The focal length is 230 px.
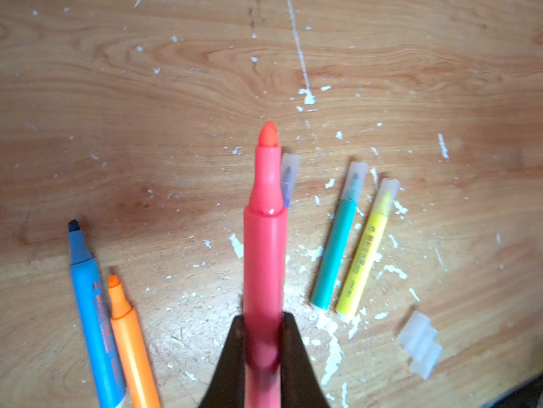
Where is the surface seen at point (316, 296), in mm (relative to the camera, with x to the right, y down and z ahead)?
(39, 75, 206)

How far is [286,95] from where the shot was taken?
0.664ft

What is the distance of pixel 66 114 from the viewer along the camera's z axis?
147 mm

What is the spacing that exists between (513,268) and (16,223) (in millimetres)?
513

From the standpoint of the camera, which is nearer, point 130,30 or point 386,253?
point 130,30

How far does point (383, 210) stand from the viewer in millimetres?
227

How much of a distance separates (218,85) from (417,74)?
220mm

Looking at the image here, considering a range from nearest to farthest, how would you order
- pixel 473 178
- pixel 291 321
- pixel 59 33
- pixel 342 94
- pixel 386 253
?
1. pixel 291 321
2. pixel 59 33
3. pixel 342 94
4. pixel 386 253
5. pixel 473 178

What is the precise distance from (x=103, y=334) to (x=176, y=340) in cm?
5.0

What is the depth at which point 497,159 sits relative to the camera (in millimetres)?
303

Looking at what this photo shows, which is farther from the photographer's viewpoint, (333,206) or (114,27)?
(333,206)

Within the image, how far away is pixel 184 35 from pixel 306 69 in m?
0.107

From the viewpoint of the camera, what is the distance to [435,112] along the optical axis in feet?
0.869

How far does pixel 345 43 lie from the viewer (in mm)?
223

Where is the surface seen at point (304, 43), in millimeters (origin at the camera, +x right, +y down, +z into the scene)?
(30, -138, 207)

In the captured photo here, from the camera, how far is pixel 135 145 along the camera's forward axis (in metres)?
0.162

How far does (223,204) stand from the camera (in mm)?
185
